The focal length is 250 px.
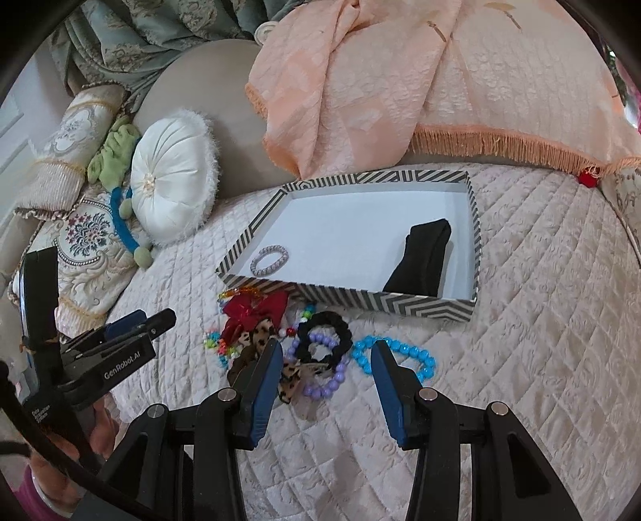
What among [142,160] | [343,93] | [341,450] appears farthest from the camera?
[142,160]

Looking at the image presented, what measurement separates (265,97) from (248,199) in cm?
26.4

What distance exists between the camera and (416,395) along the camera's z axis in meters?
0.075

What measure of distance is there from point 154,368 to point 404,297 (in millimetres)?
381

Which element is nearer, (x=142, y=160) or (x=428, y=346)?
(x=428, y=346)

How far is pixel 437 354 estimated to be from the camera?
198 millimetres

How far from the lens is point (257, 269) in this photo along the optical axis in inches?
14.02

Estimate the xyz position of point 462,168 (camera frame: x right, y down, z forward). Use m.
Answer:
(0.246, -0.201, 0.349)

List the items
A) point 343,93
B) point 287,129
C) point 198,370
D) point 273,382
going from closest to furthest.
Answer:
point 273,382 < point 198,370 < point 343,93 < point 287,129

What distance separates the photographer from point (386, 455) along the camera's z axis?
0.511ft

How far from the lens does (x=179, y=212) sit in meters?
0.517

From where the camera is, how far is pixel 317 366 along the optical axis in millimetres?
201

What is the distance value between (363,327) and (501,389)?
0.149 metres

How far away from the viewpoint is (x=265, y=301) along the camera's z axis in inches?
10.93

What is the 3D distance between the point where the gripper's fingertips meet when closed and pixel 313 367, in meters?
0.079

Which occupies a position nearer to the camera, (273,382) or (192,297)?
(273,382)

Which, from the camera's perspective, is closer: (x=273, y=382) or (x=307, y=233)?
(x=273, y=382)

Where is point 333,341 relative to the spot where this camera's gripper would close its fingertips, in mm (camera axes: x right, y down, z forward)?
(10, 20, 111)

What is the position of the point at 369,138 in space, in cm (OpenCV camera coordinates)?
(8.4, -26.1, 38.4)

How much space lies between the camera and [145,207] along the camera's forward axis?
550 mm

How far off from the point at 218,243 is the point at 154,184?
29.9 cm

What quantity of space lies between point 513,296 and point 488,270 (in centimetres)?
4.2

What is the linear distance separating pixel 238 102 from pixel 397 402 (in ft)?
2.120

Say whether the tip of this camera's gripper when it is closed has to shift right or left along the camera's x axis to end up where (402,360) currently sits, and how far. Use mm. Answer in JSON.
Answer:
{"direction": "right", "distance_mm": 71}

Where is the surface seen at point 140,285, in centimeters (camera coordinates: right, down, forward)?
(-49.9, 0.4, 54.6)

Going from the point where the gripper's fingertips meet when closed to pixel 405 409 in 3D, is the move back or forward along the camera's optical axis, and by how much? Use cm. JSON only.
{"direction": "back", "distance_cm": 5.8}

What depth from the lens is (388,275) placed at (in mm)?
268
